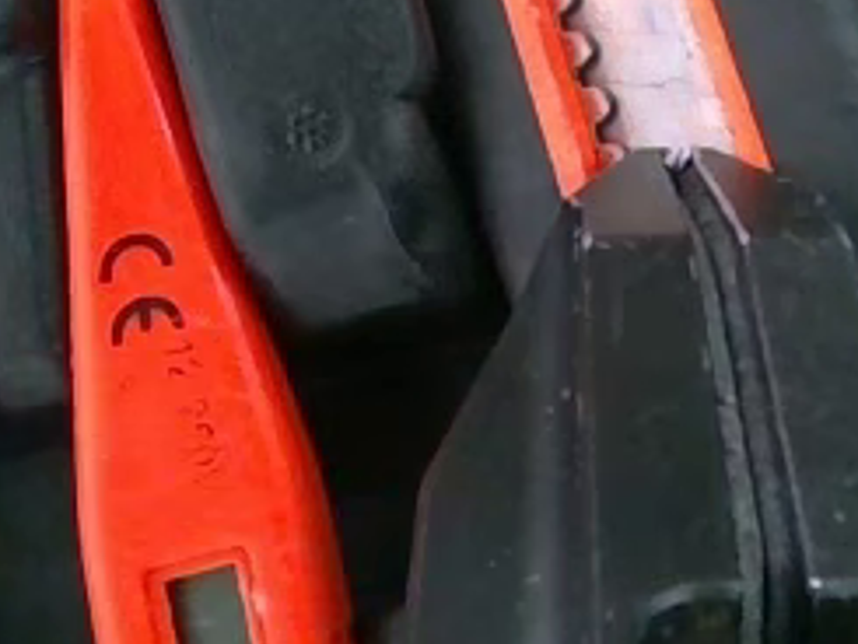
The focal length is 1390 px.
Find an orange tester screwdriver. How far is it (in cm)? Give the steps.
Pixel: (204, 526)
Endpoints: (73, 429), (287, 393)
Apparent size = sqrt((287 - 73)^2 + (429 - 393)^2) = 217 px
Physical size: about 1.5 cm
Distance = focal length * physical size / apparent size = 1390 * 1.5 / 217 = 9.6 cm
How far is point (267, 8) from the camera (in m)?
0.103
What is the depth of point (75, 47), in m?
0.105
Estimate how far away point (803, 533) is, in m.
0.061
